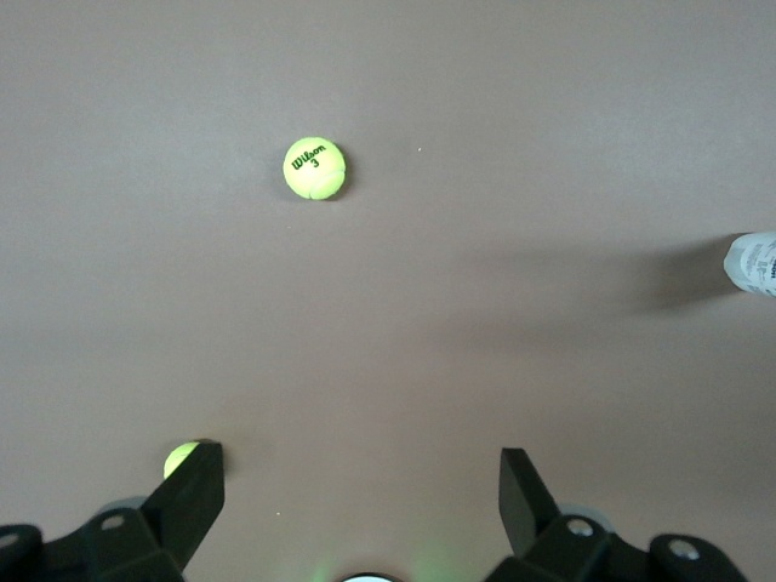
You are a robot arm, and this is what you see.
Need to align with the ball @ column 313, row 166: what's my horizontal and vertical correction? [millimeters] left: 74, up: 170
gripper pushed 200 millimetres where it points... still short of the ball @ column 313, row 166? yes
